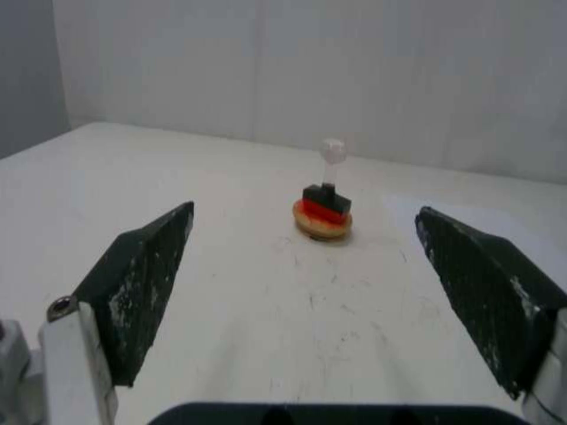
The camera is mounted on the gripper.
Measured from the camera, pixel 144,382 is 20 cm away.
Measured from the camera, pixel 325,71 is 64 cm away.
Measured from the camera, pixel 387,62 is 63 cm away.
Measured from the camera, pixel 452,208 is 53 cm away.
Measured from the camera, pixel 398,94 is 65 cm away.
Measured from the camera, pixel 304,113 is 67 cm away.
